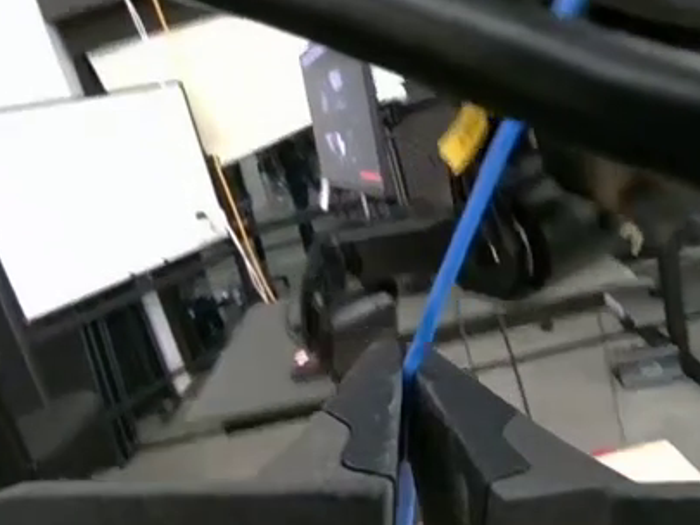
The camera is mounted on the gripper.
Now determine: point (215, 145) or point (11, 201), which is farther from the camera? Reply in plain English. My answer is point (215, 145).
Point (190, 230) — depth (meters)? Reply in plain English. It's 2.93 m away.
Work out how far point (609, 360) is from the camera's viewpoint. [meters] Reply in plain English. Its depth is about 2.47 m.
What's the as-the-crow-flies distance from point (73, 320) to point (215, 145) (meters)? Reply in plain English. Estimated: 1.21 m.
